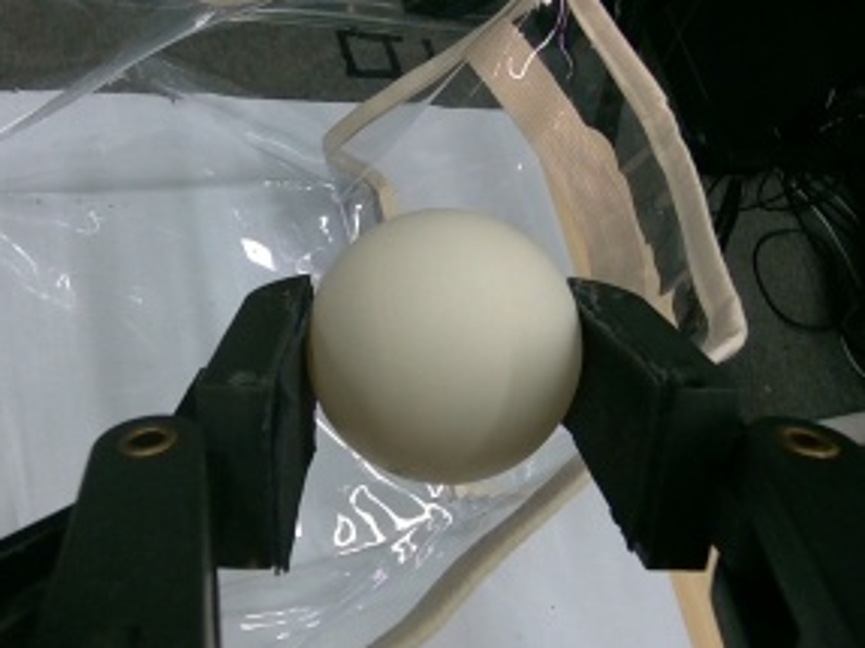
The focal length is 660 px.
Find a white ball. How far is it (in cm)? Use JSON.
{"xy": [444, 327], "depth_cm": 8.6}
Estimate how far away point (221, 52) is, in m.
1.245
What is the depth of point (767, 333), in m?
1.419
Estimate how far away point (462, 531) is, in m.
0.346
